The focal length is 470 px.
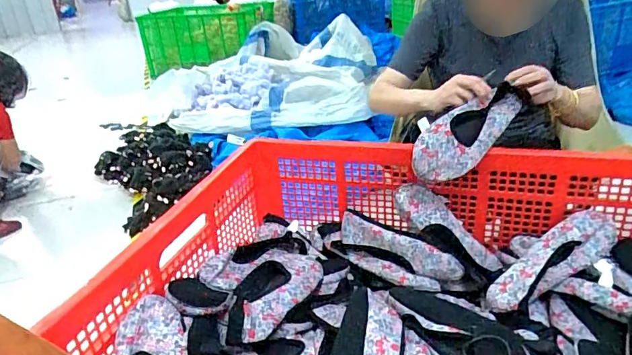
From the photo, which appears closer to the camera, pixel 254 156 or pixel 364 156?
pixel 364 156

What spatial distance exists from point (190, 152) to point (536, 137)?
55.67 inches

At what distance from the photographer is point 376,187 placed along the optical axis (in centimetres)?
99.2

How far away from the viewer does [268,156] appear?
1029 millimetres

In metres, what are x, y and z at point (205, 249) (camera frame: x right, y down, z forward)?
(-0.206, 0.135, 0.869)

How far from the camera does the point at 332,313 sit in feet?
2.659

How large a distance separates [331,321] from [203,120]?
2.108m

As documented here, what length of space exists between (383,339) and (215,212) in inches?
16.05

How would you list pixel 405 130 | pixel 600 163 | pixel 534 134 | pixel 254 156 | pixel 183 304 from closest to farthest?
pixel 183 304 → pixel 600 163 → pixel 254 156 → pixel 534 134 → pixel 405 130

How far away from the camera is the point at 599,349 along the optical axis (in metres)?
0.728

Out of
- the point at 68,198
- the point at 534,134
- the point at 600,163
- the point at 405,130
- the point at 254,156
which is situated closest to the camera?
the point at 600,163

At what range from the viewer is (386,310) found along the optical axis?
0.695m

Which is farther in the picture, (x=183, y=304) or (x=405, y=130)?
(x=405, y=130)

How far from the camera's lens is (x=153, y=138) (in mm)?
2225

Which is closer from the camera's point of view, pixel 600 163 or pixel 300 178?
pixel 600 163

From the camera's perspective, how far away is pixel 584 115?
111.3 cm

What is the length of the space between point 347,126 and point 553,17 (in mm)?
1149

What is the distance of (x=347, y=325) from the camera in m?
0.749

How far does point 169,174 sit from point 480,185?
1.445m

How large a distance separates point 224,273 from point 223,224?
0.400 ft

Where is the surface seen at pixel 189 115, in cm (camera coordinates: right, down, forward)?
(-73.9, -36.1, 273.6)

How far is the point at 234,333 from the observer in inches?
27.94

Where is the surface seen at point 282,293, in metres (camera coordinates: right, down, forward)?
(-0.057, 0.199, 0.802)
